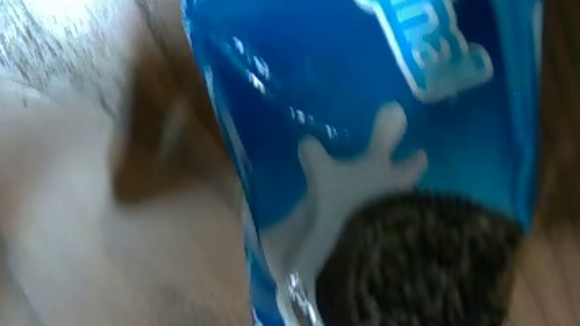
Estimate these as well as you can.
Operator: Camera-to-point at [508, 262] range?
Robot: 7.8 cm.
Operator: the point at [74, 284] or the point at [403, 141] nearer to camera
Robot: The point at [403, 141].
Operator: distance from camera to the point at [228, 144]?
Robot: 7.8 cm.
Operator: If I drew a straight line from the point at [477, 128] to the point at [508, 262], how long would it be?
Robot: 2.2 cm.
Operator: What's the depth to the point at [335, 130]?
Robot: 7.0 cm.
Operator: From this vantage point, how far off is the point at [328, 46]?
Robot: 6.4 cm.
